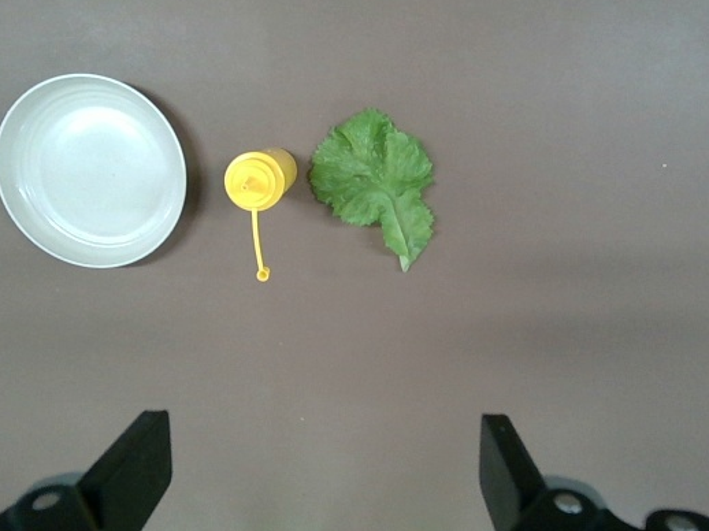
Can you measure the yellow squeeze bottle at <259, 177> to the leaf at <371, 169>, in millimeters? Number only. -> 164
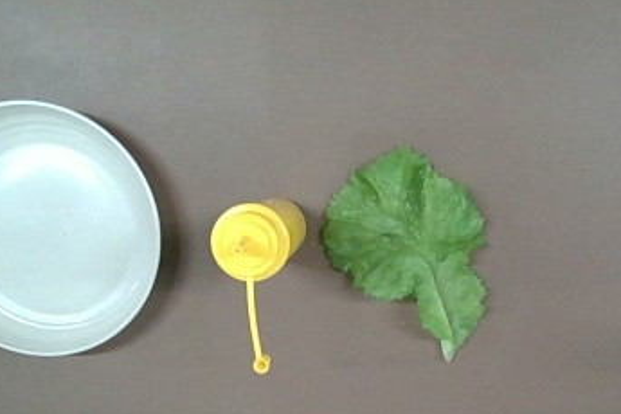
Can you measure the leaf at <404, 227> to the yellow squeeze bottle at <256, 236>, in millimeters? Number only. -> 164
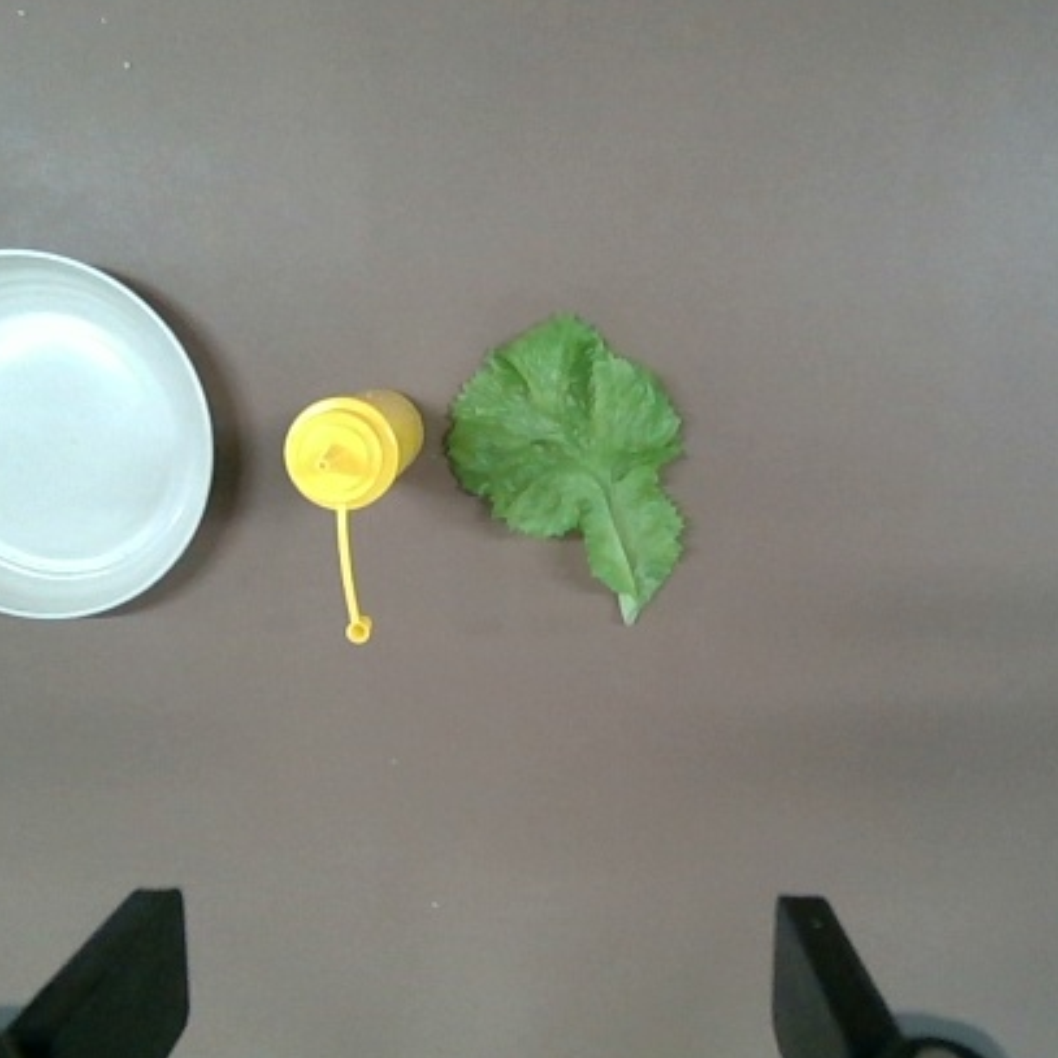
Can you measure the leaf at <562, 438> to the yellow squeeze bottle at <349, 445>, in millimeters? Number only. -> 164
